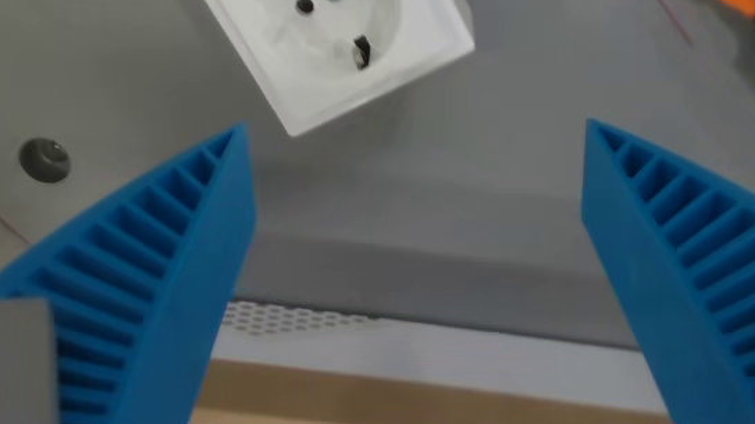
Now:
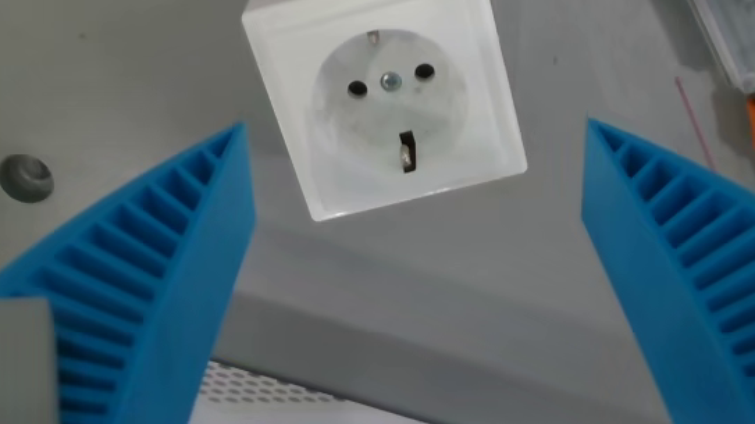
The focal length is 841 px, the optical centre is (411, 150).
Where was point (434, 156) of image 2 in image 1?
[383, 50]
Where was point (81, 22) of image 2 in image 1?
[55, 7]
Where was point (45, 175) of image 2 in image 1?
[62, 157]
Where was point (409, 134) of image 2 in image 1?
[362, 39]
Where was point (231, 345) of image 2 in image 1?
[263, 285]
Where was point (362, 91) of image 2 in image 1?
[310, 7]
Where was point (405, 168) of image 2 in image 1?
[359, 67]
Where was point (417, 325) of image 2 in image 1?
[430, 233]
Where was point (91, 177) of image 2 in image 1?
[99, 150]
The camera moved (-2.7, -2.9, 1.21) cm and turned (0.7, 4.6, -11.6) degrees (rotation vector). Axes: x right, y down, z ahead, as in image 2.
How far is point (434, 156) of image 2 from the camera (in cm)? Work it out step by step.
Same point in image 1: (383, 50)
Lens distortion: small
Without the rotation = (383, 50) rotated by (-0.7, -4.6, 11.6) degrees = (335, 49)
Disparity in y = 49 - 156 = -107 px
Pixels from centre = 49 - 150 = -101 px
Depth = (focal length * move down - pixels from centre * move ahead) / disparity = (841 * (-2.9) - (-101) * 1.21) / (-107) = (-2438.9 - (-122.21)) / (-107) = -2316.69 / (-107) = 21.7 cm
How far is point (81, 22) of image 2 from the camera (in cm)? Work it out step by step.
Same point in image 1: (55, 7)
Lens distortion: small
Without the rotation = (55, 7) rotated by (-0.7, -4.6, 11.6) degrees = (11, -65)
Disparity in y = -65 - 22 = -87 px
Pixels from centre = -65 - 150 = -215 px
Depth = (focal length * move down - pixels from centre * move ahead) / disparity = (841 * (-2.9) - (-215) * 1.21) / (-87) = (-2438.9 - (-260.15)) / (-87) = -2178.75 / (-87) = 25.0 cm
